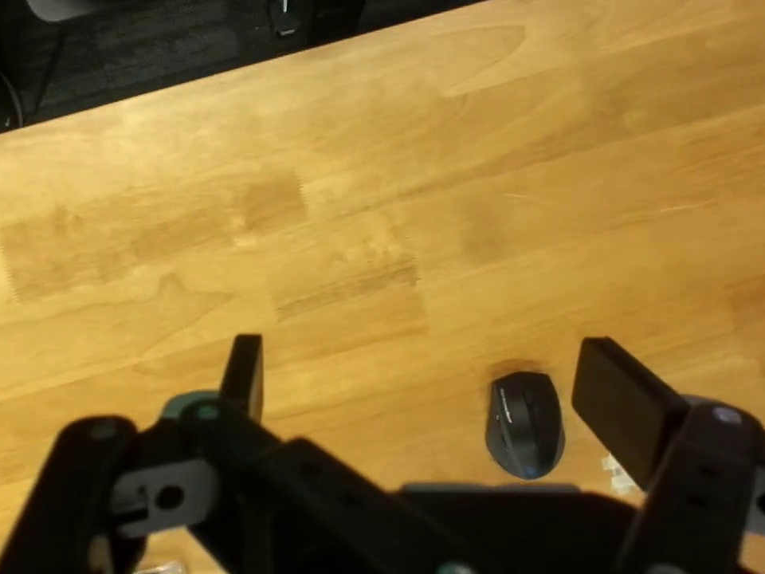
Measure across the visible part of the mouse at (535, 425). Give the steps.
True size ≈ 6.6 cm
Opposite edges: (486, 425), (562, 425)
Size in the image = 562 - 486 = 76 px
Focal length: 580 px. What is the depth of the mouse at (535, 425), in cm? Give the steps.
Distance = focal length * true size / size in the image = 580 * 6.6 / 76 = 50.4 cm
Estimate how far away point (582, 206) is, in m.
0.539
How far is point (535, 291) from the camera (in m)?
0.543
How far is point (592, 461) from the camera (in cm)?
55.9
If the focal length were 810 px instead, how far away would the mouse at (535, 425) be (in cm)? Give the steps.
Distance = focal length * true size / size in the image = 810 * 6.6 / 76 = 70.3 cm
